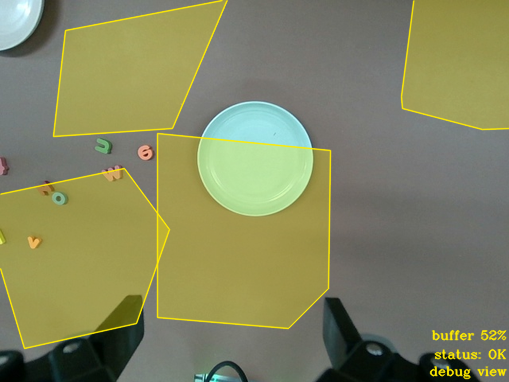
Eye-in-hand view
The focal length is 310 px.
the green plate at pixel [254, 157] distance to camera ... 21.6 in
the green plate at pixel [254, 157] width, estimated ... 7.9 in
